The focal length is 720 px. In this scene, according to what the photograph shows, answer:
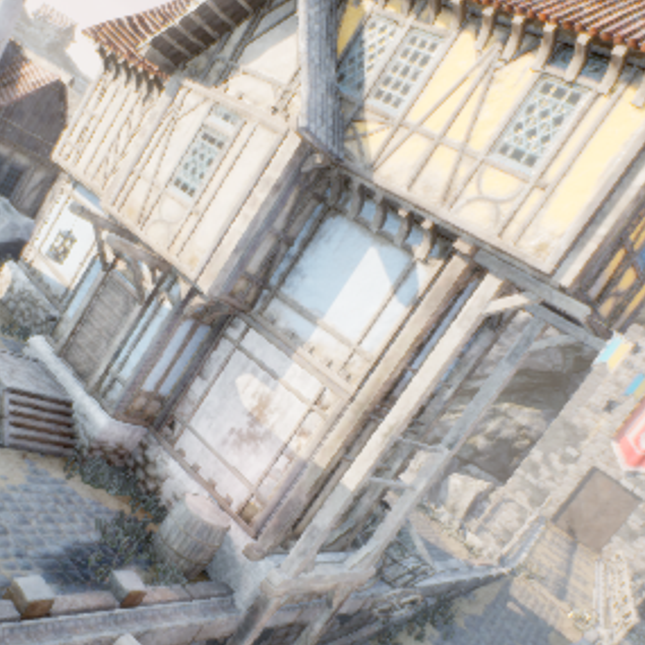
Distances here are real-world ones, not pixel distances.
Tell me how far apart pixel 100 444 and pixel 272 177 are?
5688mm

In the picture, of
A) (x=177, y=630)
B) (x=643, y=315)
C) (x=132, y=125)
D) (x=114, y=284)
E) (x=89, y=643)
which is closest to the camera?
(x=89, y=643)

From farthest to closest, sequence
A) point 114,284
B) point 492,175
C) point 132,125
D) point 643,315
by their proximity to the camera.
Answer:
point 643,315 → point 132,125 → point 114,284 → point 492,175

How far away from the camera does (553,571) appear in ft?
99.1

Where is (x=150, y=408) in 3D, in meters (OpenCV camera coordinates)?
(-3.36, 1.67, 13.56)

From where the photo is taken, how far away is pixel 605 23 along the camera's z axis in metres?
10.5

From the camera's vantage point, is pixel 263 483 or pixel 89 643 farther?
pixel 263 483

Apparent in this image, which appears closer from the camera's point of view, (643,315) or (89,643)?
(89,643)

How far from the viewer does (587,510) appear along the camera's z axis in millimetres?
42534

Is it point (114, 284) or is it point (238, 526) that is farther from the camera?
point (114, 284)

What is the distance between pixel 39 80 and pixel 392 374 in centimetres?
1937

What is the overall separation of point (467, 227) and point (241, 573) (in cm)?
657

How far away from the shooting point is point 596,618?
26118 mm

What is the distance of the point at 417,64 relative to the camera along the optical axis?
1212 centimetres

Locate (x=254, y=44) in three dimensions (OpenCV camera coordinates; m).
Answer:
(-1.34, -5.12, 13.73)

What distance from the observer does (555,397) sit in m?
45.9

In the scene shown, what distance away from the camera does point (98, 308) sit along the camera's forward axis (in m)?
14.0

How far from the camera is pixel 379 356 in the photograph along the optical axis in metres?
11.8

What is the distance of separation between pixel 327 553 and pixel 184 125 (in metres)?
8.58

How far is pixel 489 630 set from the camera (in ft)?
70.6

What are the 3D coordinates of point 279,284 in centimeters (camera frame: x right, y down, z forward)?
(-84, -66, 1303)

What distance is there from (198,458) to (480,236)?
622 cm

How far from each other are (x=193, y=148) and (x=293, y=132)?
229 centimetres
